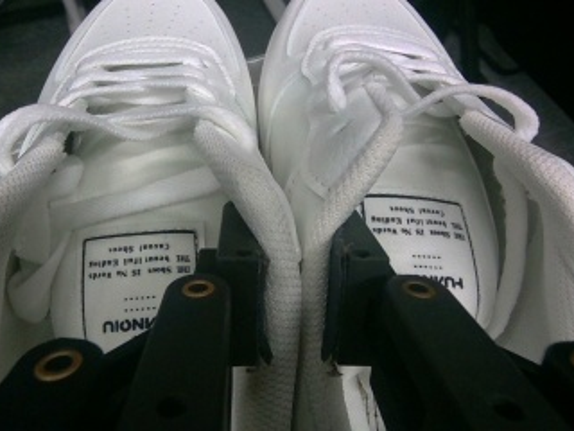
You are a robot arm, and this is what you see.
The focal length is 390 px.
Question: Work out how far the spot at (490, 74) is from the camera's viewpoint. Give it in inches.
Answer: roughly 56 inches

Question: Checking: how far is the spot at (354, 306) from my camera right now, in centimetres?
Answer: roughly 8 centimetres

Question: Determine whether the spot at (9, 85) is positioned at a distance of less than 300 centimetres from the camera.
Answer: yes

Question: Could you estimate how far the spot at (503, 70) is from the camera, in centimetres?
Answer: roughly 143 centimetres

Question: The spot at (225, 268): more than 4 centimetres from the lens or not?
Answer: yes

